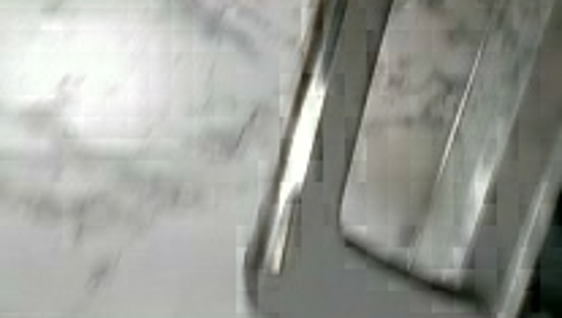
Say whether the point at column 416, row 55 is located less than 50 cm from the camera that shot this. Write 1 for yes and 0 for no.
1

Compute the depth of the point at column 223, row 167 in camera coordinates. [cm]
~38.1 cm

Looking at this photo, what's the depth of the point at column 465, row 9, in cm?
~37.2 cm

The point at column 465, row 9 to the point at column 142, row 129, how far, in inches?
~6.1 in

